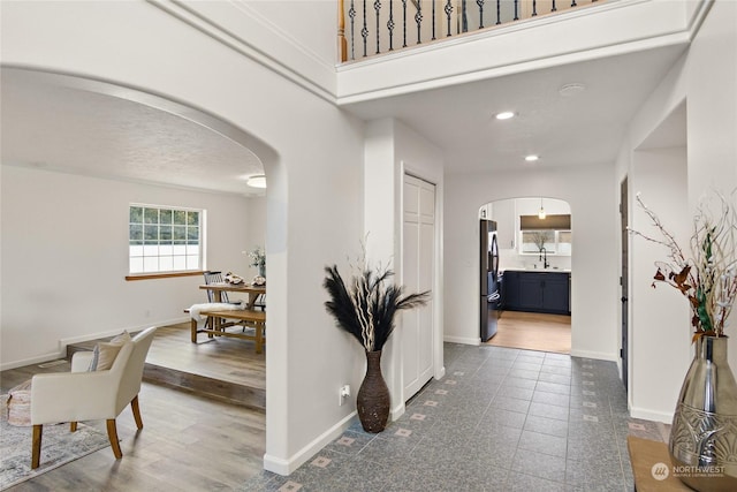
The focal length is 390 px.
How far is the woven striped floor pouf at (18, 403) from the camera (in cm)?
315.8
